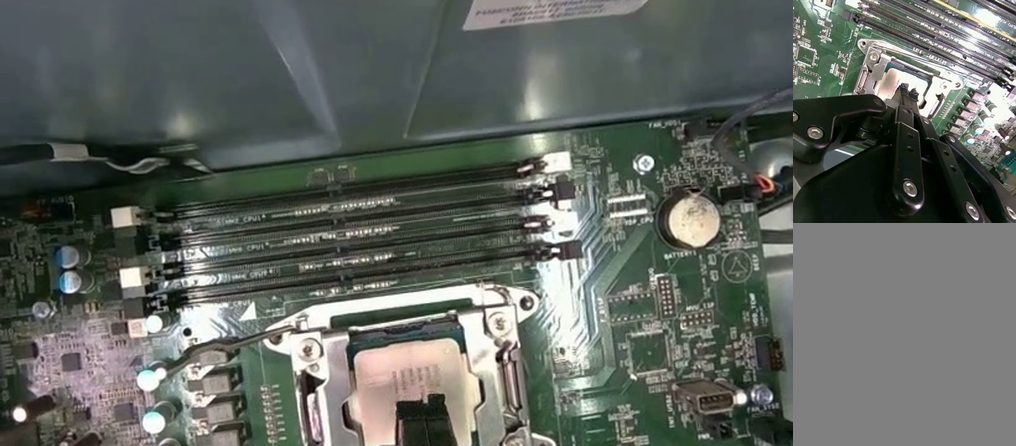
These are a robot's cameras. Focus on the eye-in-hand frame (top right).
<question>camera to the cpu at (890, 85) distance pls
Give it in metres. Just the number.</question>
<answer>0.168</answer>
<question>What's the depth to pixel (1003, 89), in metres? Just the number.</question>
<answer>0.182</answer>
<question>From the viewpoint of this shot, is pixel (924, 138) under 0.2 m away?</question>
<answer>yes</answer>
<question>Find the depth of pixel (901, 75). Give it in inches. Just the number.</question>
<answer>6.4</answer>
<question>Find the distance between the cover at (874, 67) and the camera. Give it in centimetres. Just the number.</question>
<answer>16.0</answer>
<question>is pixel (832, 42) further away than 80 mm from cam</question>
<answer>yes</answer>
